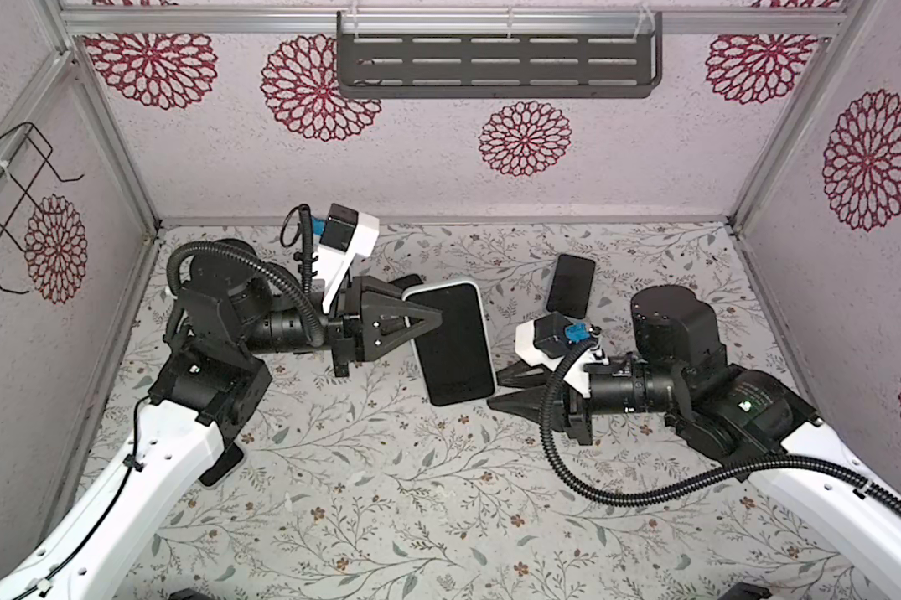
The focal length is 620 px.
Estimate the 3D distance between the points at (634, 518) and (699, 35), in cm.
74.4
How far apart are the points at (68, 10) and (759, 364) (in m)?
1.22
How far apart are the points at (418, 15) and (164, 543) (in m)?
0.83
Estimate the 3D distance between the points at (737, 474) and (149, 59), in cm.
99.9
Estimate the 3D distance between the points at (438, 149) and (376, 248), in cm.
22.1
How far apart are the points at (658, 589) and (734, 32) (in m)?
0.83
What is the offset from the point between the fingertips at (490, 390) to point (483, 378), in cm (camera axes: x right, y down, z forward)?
-1.0, -1.7, -2.3
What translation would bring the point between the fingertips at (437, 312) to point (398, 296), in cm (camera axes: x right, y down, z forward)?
-3.7, -1.5, -0.6
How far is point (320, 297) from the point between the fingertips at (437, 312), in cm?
11.4
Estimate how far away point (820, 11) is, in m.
0.95
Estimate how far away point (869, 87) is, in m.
0.94
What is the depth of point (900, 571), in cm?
43.6
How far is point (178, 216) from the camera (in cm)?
127.0
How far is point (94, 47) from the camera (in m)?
0.98
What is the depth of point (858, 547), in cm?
45.7
